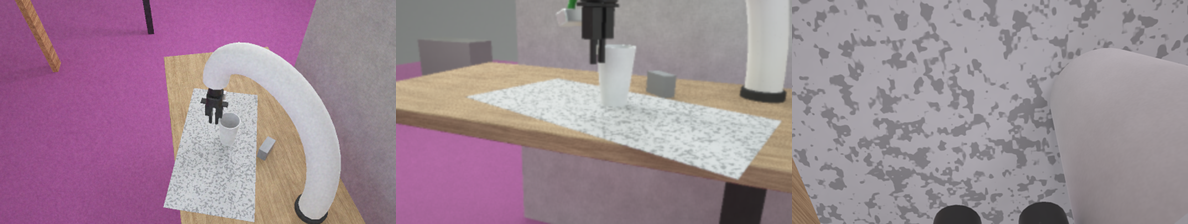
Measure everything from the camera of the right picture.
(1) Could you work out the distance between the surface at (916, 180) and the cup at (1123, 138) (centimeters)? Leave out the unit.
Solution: 13.0
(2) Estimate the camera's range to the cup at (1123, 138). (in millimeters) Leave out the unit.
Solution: 69
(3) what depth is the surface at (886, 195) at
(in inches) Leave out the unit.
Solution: 6.9
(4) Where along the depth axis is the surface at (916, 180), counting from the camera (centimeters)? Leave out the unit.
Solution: 17.2
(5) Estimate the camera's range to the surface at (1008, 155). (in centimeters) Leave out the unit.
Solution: 16.6
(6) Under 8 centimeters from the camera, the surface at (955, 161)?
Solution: no
